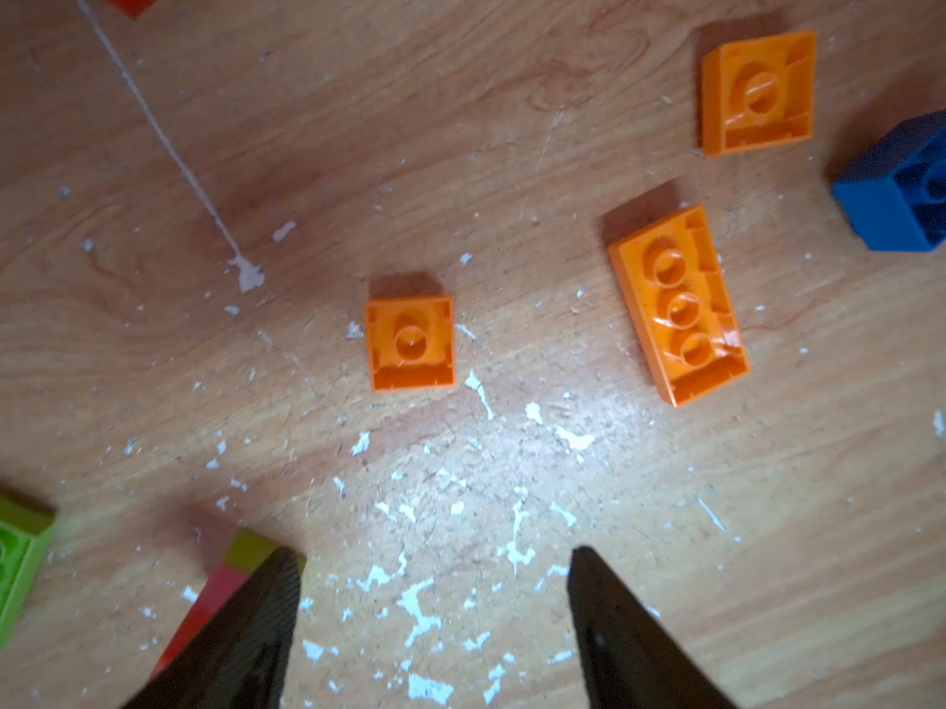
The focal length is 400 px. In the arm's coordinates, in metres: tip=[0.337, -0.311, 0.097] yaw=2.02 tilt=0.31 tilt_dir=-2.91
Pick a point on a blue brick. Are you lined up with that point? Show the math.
Blue brick: pixel (897, 189)
Going straight down, the gripper lands at: (417, 438)
Error right in the picture ≈ 0.162 m
Error up in the picture ≈ 0.088 m
Picture right, in the arm's axes = (cos(yaw), sin(yaw)) = (cos(2.02), sin(2.02)) = (-0.434, 0.901)
Picture up, in the arm's axes = (-sin(yaw), cos(yaw)) = (-0.901, -0.434)
Move = error right · picture right + error up · picture up = 0.162 · (-0.434, 0.901) + 0.088 · (-0.901, -0.434) = (-0.150, 0.108) m
Target = tip + move = (0.337, -0.311) + (-0.150, 0.108) = (0.187, -0.203) m
Distance to move = √((-0.150)² + 0.108²) = 0.185 m
Lined up (within 0.02 m)? 0.185 ≥ 0.02, so no
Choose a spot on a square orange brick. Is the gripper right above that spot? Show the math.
Square orange brick: pixel (756, 74)
Going straight down, the gripper lands at: (417, 438)
Error right in the picture ≈ 0.113 m
Error up in the picture ≈ 0.123 m
Picture right, in the arm's axes = (cos(yaw), sin(yaw)) = (cos(2.02), sin(2.02)) = (-0.434, 0.901)
Picture up, in the arm's axes = (-sin(yaw), cos(yaw)) = (-0.901, -0.434)
Move = error right · picture right + error up · picture up = 0.113 · (-0.434, 0.901) + 0.123 · (-0.901, -0.434) = (-0.160, 0.048) m
Target = tip + move = (0.337, -0.311) + (-0.160, 0.048) = (0.177, -0.263) m
Distance to move = √((-0.160)² + 0.048²) = 0.167 m
Lined up (within 0.02 m)? 0.167 ≥ 0.02, so no
